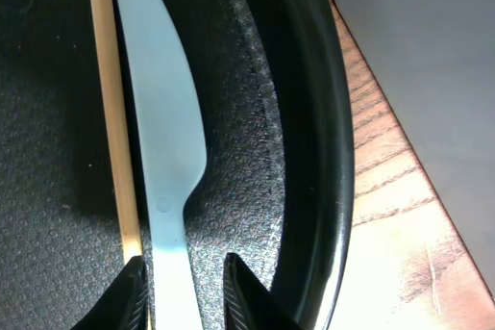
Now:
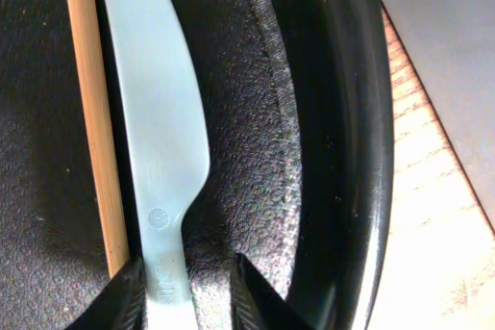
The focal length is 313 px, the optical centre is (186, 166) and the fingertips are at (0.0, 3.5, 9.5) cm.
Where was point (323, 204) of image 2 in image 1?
[303, 195]
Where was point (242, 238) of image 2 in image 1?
[235, 223]
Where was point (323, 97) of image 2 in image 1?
[301, 106]
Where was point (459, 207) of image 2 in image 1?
[422, 200]
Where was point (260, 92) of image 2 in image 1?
[249, 102]
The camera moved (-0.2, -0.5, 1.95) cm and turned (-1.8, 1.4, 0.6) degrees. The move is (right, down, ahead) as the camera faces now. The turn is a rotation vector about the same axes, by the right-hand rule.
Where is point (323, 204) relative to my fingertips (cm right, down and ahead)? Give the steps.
In image 1: (303, 195)
Lens distortion: small
With the camera's turn undone = (303, 195) rotated by (1.8, -1.4, -0.6) degrees = (294, 184)
Parallax in x = 294 − 323 = -29 px
Pixels from centre = 294 − 186 = 108 px
Depth = (focal length × move right − pixels from centre × move ahead) ÷ parallax = (313 × (-0.2) − 108 × 1.95) ÷ (-29) = (-62.6 − 210.6) ÷ (-29) = -273.2 ÷ (-29) = 9.4 cm
Right of the camera = (x − centre x) × depth ÷ focal length = (323 − 186) × 9.4 ÷ 313 = 4.1 cm
Down from the camera = (y − centre y) × depth ÷ focal length = (204 − 166) × 9.4 ÷ 313 = 1.1 cm
From the fingertips = (right, down, depth) − fingertips = (4.1, 1.1, 9.4) − (0.0, 3.5, 9.5) = (4.1, -2.4, -0.1) cm
Between the fingers? no
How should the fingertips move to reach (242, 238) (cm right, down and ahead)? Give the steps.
In image 1: (235, 223)
Lens distortion: small
With the camera's turn undone = (235, 223) rotated by (1.8, -1.4, -0.6) degrees = (227, 212)
Parallax in y = 212 − 238 = -26 px
Pixels from centre = 212 − 166 = 46 px
Depth = (focal length × move down − pixels from centre × move ahead) ÷ parallax = (313 × (-0.5) − 46 × 1.95) ÷ (-26) = (-156.5 − 89.7) ÷ (-26) = -246.2 ÷ (-26) = 9.5 cm
Right of the camera = (x − centre x) × depth ÷ focal length = (242 − 186) × 9.5 ÷ 313 = 1.7 cm
Down from the camera = (y − centre y) × depth ÷ focal length = (238 − 166) × 9.5 ÷ 313 = 2.2 cm
From the fingertips = (right, down, depth) − fingertips = (1.7, 2.2, 9.5) − (0.0, 3.5, 9.5) = (1.7, -1.3, 0.0) cm
Between the fingers? maybe
